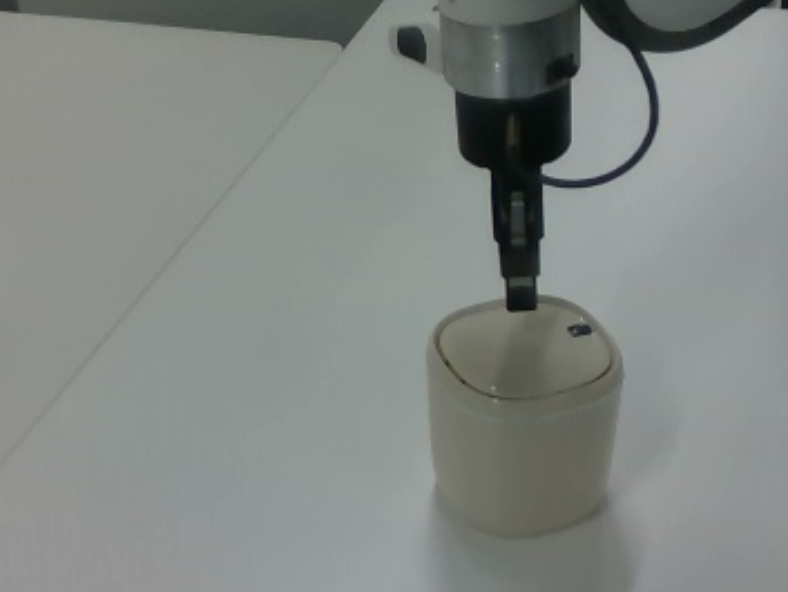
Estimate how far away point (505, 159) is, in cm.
86.8
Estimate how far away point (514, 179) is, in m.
0.874
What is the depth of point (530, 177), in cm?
87.6
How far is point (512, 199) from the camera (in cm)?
88.3
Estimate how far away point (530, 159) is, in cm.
86.6
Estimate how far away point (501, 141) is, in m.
0.861
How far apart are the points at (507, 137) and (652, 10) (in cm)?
16.6
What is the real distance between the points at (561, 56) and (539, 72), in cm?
1.7
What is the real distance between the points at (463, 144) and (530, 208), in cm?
6.1
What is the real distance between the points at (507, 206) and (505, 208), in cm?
0.2
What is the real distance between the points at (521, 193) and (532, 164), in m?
0.022
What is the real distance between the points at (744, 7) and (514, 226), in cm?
21.6
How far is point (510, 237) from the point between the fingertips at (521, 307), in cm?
10.7
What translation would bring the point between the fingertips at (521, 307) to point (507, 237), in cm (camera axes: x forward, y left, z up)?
-9.8, 2.3, 4.1
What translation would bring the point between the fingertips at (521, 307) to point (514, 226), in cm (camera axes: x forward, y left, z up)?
-9.5, 1.9, 4.9
